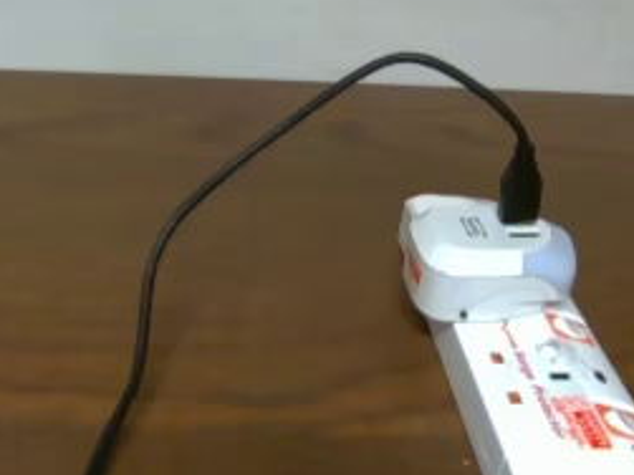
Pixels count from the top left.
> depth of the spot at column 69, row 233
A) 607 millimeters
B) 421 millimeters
B) 421 millimeters
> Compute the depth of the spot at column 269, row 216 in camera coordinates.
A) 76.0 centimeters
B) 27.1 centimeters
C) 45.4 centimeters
C) 45.4 centimeters
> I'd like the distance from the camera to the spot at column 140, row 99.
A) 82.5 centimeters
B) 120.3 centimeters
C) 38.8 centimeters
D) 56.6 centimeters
D) 56.6 centimeters
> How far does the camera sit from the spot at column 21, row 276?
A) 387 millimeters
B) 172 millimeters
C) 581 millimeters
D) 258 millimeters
A) 387 millimeters
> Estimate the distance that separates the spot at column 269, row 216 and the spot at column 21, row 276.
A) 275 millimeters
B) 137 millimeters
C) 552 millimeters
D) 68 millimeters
B) 137 millimeters
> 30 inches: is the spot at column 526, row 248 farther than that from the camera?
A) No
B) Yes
A) No
